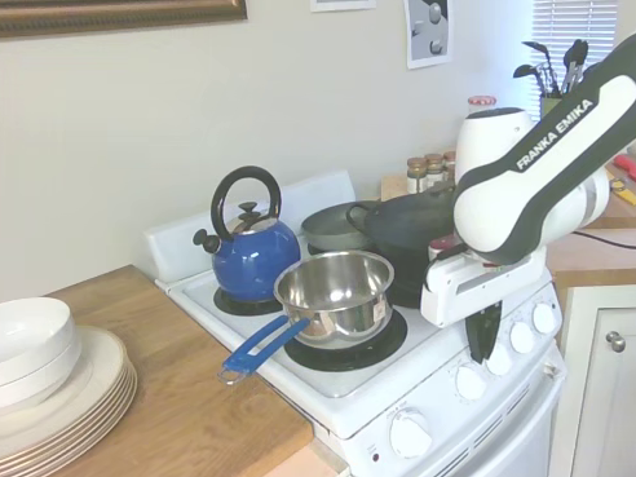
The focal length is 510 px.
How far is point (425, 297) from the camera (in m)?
0.62
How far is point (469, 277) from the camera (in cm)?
62.3
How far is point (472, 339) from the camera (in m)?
0.70
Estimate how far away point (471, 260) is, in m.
0.62
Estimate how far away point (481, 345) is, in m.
0.69
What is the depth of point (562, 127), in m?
0.41
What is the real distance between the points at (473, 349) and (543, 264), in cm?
15.3
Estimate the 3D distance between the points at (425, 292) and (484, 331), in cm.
12.1
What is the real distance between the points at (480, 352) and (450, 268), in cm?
16.6
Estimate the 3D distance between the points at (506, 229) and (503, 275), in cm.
21.6
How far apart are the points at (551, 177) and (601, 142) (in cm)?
4.9
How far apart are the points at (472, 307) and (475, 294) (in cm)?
1.8
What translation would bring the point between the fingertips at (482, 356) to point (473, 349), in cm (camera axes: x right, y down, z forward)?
-1.4, -1.0, -0.3
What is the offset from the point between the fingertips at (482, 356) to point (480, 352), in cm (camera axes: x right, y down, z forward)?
-0.7, -0.9, -1.5
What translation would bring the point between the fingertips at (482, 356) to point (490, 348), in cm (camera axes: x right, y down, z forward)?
0.7, -1.5, -1.4
